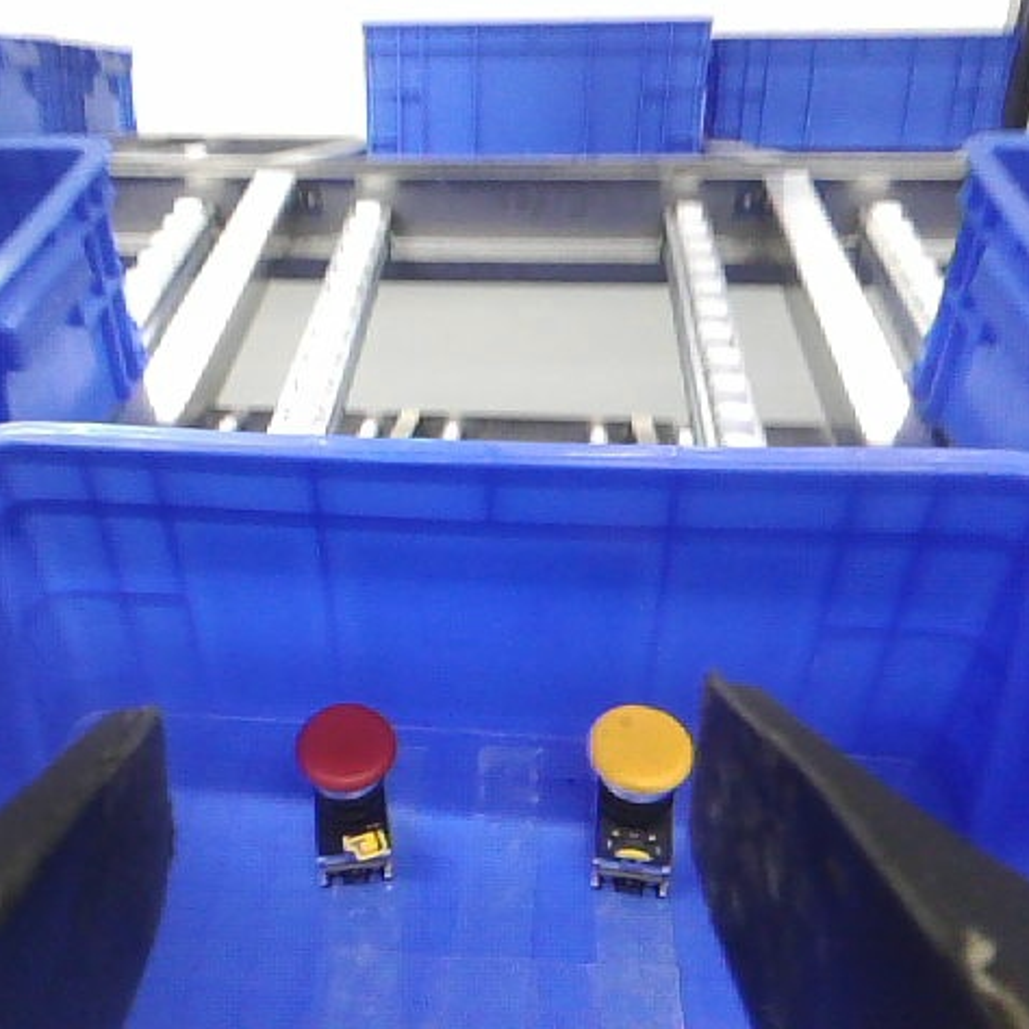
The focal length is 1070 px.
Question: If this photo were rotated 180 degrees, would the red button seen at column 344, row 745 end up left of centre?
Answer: no

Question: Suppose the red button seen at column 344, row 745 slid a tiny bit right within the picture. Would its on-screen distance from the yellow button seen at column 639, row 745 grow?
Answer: no

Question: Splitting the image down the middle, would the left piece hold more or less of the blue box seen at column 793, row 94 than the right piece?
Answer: less

